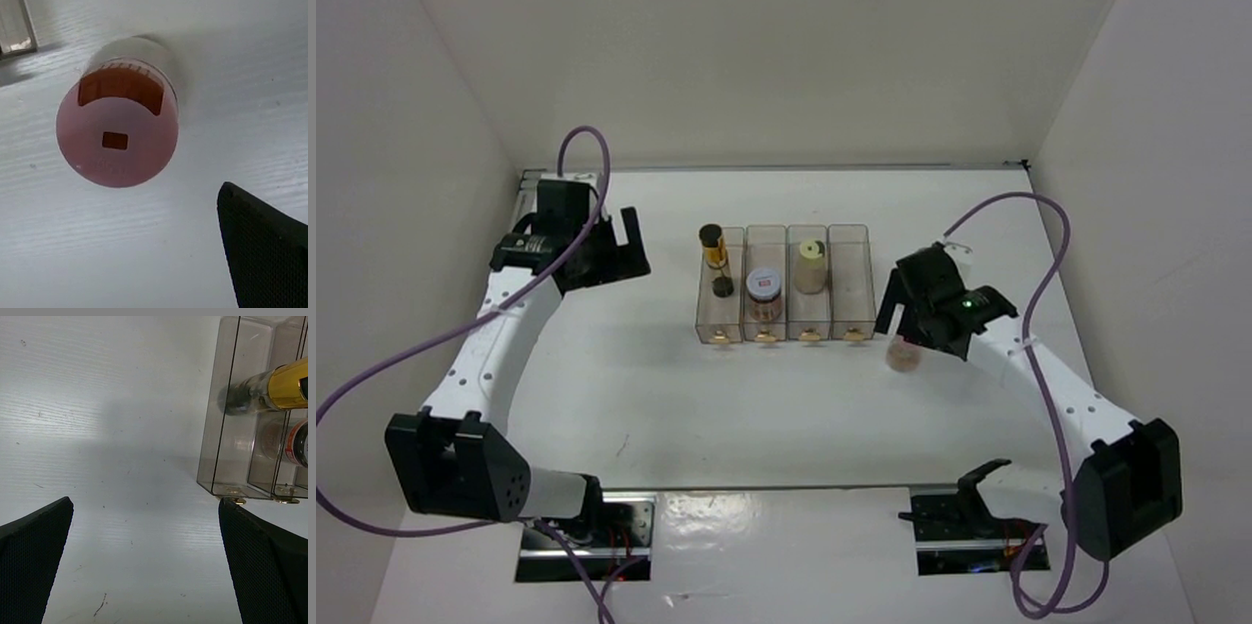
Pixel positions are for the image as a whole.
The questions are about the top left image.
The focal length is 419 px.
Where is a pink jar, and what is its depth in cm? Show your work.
Pixel: (116, 126)
Opposite edges: (57, 112), (178, 112)
Size in pixels = 178 − 57 = 121 px
Real size ≈ 4.6 cm
Depth = focal length × real size / size in pixels = 419 × 4.6 / 121 = 15.9 cm
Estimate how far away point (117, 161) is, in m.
0.159
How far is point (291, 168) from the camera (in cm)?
25.9
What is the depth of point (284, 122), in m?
0.252
